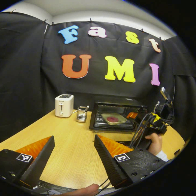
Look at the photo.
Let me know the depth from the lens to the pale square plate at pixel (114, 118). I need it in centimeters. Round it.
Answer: About 52 centimeters.
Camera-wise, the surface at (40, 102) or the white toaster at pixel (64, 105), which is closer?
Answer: The white toaster at pixel (64, 105).
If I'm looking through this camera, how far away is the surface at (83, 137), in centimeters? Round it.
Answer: About 37 centimeters.
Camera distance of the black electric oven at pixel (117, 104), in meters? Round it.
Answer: About 0.43 meters.
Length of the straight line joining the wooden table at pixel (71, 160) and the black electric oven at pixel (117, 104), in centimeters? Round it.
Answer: About 35 centimeters.
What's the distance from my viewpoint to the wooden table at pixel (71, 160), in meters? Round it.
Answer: About 0.22 meters.
